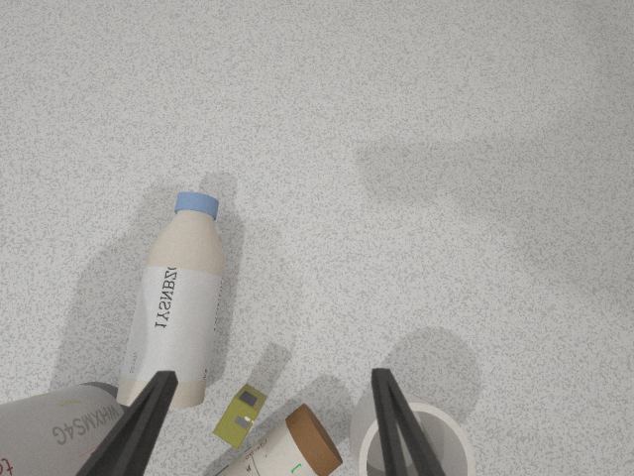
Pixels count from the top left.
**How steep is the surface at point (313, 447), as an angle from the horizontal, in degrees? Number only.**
5

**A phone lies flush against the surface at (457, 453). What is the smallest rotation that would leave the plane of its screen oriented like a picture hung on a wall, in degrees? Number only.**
0

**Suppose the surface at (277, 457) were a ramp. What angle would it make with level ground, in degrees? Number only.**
28

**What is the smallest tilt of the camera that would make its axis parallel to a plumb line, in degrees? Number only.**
14

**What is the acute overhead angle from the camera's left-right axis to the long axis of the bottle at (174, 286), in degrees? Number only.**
85

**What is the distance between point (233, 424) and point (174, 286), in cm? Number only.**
9

